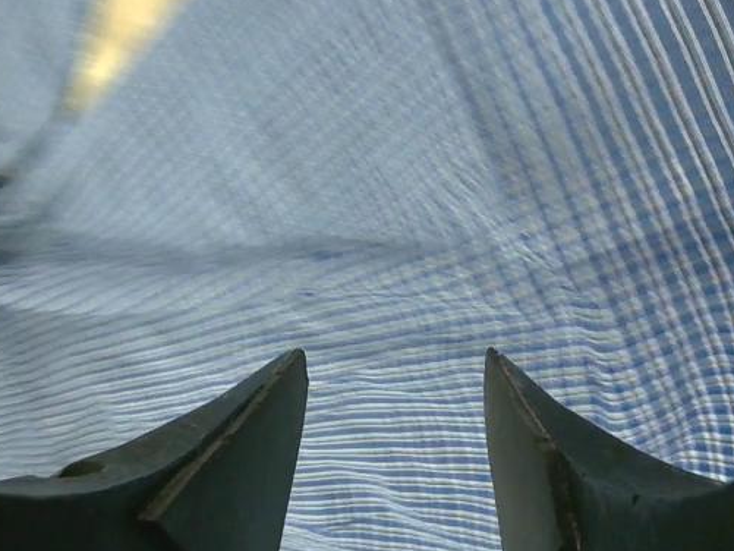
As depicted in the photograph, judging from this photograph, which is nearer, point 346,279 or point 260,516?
point 260,516

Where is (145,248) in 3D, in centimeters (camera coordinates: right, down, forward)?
(-12.0, -1.5, 32.5)

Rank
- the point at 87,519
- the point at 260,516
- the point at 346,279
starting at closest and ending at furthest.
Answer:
the point at 87,519
the point at 260,516
the point at 346,279

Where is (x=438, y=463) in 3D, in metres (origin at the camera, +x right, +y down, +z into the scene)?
(0.032, 0.084, 0.252)

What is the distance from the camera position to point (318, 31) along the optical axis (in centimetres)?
23.0

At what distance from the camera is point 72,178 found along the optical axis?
1.131 ft

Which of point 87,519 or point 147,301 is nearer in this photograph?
point 87,519

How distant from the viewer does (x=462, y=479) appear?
24.6cm

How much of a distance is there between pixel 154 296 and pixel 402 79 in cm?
19.7

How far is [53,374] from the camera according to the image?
42.2 centimetres

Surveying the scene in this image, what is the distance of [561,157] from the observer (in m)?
0.190

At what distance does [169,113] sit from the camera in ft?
0.942

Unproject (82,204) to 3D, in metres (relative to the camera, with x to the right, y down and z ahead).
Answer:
(-0.164, -0.041, 0.347)

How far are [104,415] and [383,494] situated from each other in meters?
0.223

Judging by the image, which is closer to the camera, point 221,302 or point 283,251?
point 283,251

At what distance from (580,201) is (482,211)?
0.036 m

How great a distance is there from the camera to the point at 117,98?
1.002 feet

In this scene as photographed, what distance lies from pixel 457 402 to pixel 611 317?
0.075 meters

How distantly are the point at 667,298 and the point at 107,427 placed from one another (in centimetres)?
36.4

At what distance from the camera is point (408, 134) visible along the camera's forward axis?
21.9 centimetres

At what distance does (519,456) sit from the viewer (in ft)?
0.296

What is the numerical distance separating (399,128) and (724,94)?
11.0 centimetres

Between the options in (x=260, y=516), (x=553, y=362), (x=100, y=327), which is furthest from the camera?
(x=100, y=327)
